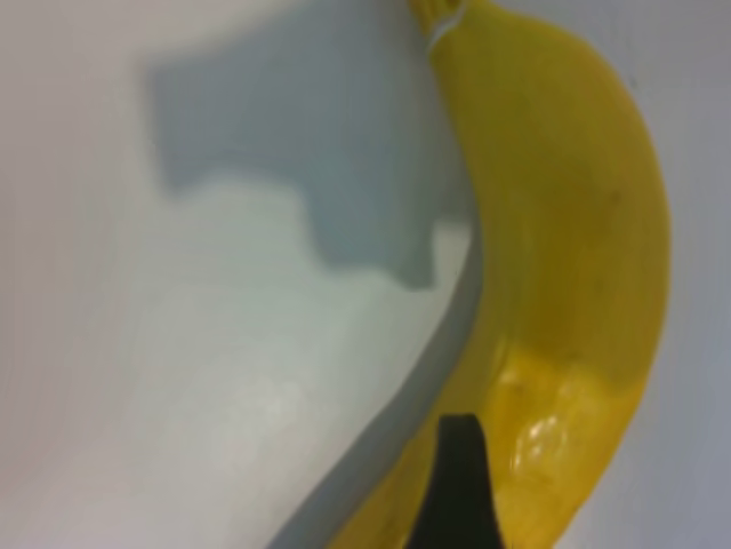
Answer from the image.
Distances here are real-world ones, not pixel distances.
[request] How far off is the point at <249, 424> from the point at <268, 193>? No need to be exact.
[reply] Taking depth into account, the point at <268, 193> and the point at <249, 424> are 51 millimetres apart.
[request] Let me know the depth of the point at <127, 339>. No need to be exact.
[reply] The range from the camera to the point at <127, 339> is 122 millimetres.
[request] Compute the depth of the point at <177, 482> in camera coordinates. No need to be exact.
[reply] The depth of the point at <177, 482> is 129 millimetres.
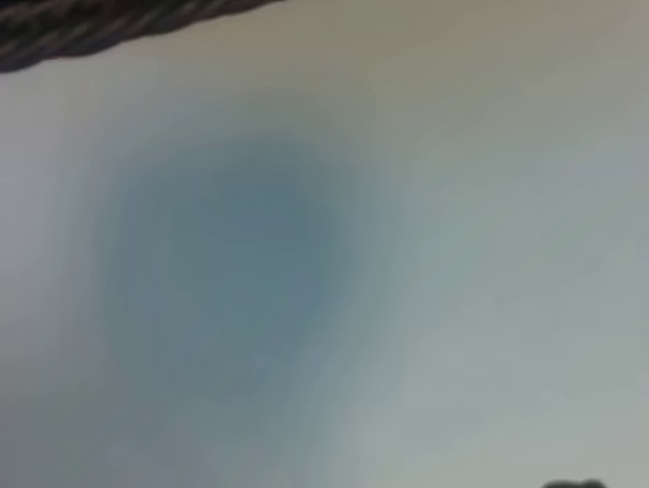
[request] How far off is the point at <317, 425> from the point at <9, 414>? No need to be exact.
[reply] Taking depth into account, the point at <9, 414> and the point at <317, 425> are 118 millimetres apart.
[request] Let me know the depth of the point at <420, 295>. No need to be exact.
[reply] The range from the camera to the point at <420, 295> is 291 millimetres.
[request] Compute the depth of the point at <203, 286> in camera coordinates. No need to be exact.
[reply] The depth of the point at <203, 286> is 320 millimetres.
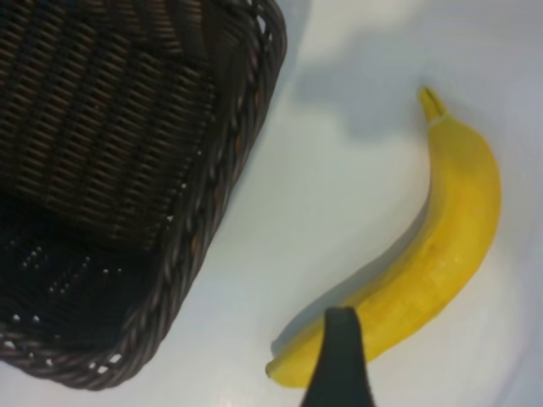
[request] How far off is the point at <71, 133> from the point at <110, 265>? No need to be exact.
[reply] Taking depth into account, the point at <110, 265> and the point at <71, 133> are 81 millimetres apart.
[request] Let me know the depth of the point at <58, 192>. No need to be exact.
[reply] The range from the camera to the point at <58, 192> is 257 millimetres.
[request] Compute the depth of the point at <372, 204> in camera coordinates. No need to be exact.
[reply] The depth of the point at <372, 204> is 268 millimetres.
